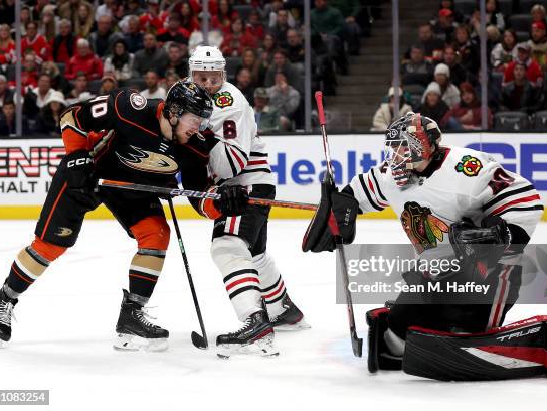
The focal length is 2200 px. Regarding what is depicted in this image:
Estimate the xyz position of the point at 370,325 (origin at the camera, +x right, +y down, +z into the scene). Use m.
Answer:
(0.33, 0.40, 7.39)

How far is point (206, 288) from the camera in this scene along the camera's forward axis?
11.5m

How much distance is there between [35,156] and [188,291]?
24.9 ft

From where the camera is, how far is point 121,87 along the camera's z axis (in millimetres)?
19239

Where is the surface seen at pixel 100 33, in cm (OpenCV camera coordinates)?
(-157, -155, 1994)

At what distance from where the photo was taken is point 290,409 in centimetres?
655

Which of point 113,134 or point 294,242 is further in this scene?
point 294,242

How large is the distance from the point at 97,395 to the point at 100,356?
1.26 metres

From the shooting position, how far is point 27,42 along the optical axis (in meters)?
19.3

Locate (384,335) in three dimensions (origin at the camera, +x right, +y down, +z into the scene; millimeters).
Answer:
(377, 441, 7452)

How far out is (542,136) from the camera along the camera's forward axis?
17.0 metres

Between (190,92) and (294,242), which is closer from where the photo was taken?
(190,92)

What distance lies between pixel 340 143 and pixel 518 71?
160 cm

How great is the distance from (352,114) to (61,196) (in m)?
10.1

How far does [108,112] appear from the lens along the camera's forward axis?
324 inches

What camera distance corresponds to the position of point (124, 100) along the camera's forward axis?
828 centimetres

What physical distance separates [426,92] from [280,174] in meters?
1.40

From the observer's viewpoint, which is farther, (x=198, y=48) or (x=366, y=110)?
(x=366, y=110)

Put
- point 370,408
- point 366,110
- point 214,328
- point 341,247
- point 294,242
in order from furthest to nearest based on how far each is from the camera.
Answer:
1. point 366,110
2. point 294,242
3. point 214,328
4. point 341,247
5. point 370,408

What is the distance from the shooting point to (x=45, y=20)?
1994 cm

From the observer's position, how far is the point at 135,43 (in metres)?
19.7

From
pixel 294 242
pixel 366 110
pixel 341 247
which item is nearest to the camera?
pixel 341 247

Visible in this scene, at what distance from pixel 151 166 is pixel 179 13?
36.3 ft
